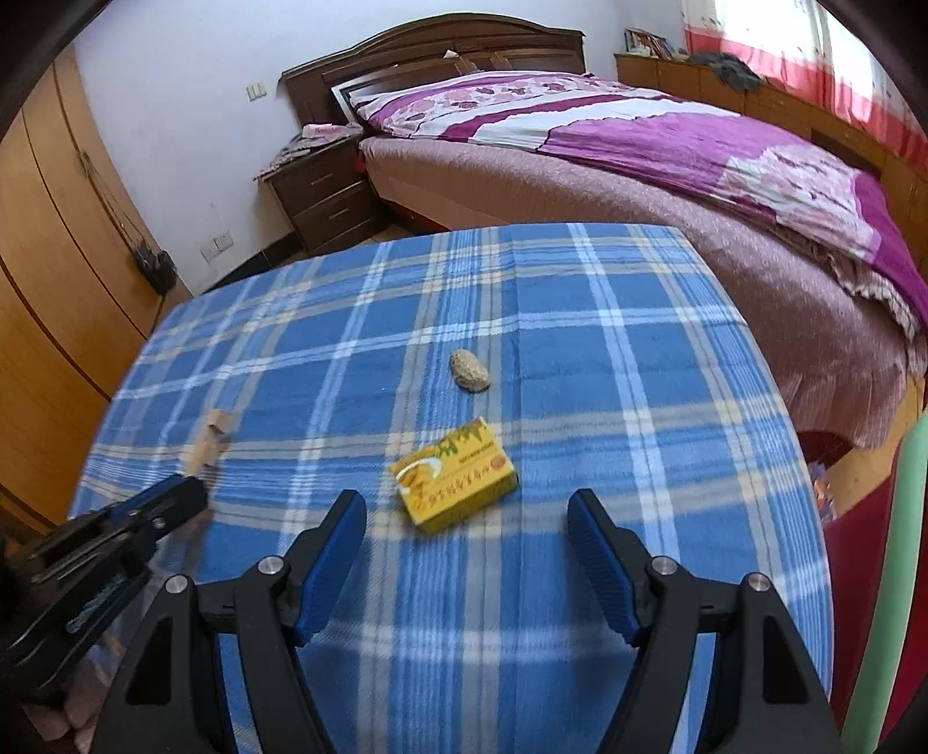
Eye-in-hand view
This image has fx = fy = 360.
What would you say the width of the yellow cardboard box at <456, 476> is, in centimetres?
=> Around 4.1 centimetres.
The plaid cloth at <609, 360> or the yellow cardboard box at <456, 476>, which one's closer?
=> The yellow cardboard box.
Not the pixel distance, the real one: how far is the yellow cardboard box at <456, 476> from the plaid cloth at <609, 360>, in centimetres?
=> Around 9.5 centimetres.
